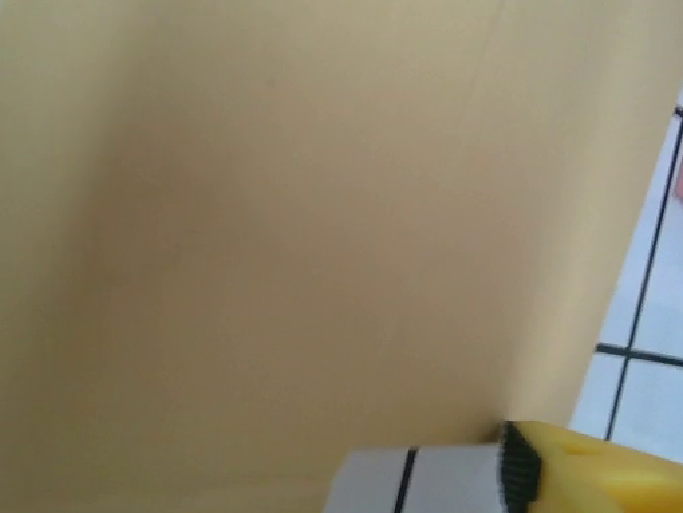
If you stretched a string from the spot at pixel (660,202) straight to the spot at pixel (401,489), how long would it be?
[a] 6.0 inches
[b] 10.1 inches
[a]
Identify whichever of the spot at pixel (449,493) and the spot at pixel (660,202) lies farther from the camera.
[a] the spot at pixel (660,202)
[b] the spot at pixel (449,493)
[a]
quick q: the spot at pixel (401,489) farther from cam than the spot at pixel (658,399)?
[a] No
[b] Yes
[a]
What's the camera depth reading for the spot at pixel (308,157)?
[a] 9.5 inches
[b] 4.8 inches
[b]
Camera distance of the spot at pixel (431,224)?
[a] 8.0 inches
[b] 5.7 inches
[b]
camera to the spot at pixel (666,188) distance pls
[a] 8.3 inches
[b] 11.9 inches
[a]
